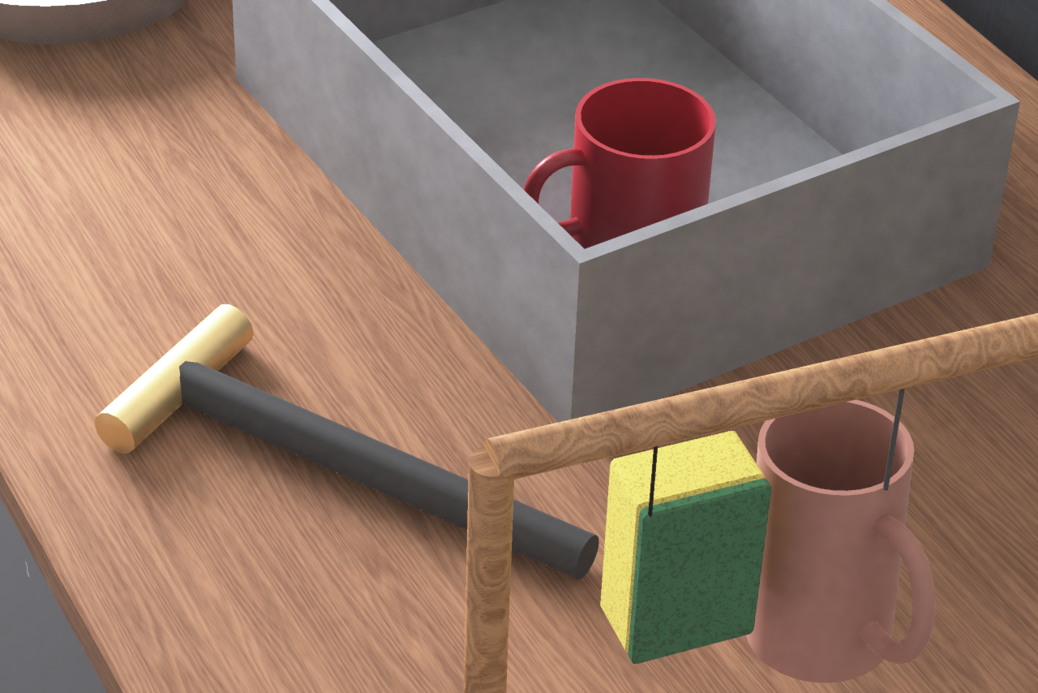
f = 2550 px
camera depth of the hammer at (315, 439): 1.4 m
direct distance the hammer at (315, 439)–the mug at (838, 546): 0.4 m
foreground pick, the sponge at (684, 546) vs the surface at (611, 632): the sponge at (684, 546)
